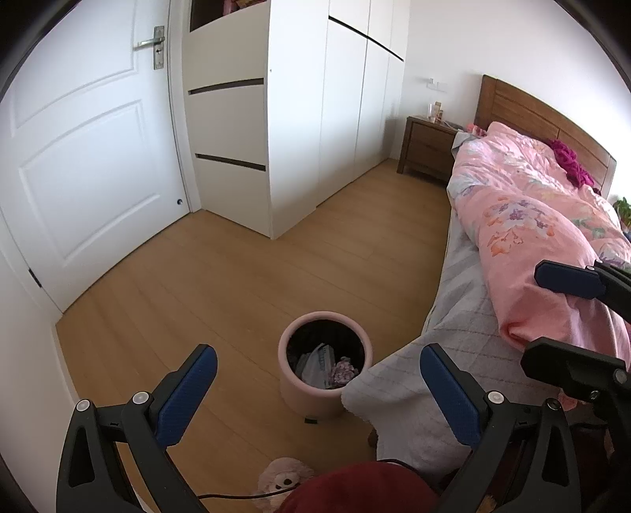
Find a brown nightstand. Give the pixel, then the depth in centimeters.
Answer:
(425, 150), 147.4 centimeters

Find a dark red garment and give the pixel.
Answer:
(354, 489)

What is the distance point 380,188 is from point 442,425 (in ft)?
4.91

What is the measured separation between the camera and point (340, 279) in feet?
2.85

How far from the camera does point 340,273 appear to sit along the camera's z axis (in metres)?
0.89

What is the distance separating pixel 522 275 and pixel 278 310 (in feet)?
2.30

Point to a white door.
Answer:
(78, 158)

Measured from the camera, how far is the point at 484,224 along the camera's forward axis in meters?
0.20

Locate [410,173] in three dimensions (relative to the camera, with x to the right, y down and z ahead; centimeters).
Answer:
(74.6, -81.6, 173.7)

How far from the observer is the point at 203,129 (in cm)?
82.0

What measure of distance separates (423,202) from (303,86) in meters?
1.01

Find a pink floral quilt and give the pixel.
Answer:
(544, 236)

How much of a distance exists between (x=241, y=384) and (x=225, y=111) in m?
0.92

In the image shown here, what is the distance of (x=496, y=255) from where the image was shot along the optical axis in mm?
150

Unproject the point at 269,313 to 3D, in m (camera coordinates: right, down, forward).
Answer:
(-0.151, 0.122, 0.747)

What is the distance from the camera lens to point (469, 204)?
28.1 cm

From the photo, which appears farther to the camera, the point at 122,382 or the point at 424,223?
the point at 424,223

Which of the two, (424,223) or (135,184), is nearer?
(135,184)

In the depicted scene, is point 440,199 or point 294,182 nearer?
point 294,182

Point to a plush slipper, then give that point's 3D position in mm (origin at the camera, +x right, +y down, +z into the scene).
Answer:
[282, 479], at (-69, 401, 348)

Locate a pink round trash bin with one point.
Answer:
[325, 364]

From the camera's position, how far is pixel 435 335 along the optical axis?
0.18m

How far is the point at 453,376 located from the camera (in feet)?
0.22
